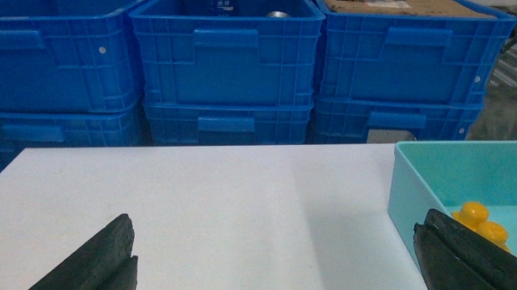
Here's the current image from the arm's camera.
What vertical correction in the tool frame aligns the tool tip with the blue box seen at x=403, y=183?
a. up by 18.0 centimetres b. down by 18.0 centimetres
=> b
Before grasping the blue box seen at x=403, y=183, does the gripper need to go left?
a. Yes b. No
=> b
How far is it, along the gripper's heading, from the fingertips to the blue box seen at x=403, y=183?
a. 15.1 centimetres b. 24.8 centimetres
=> b
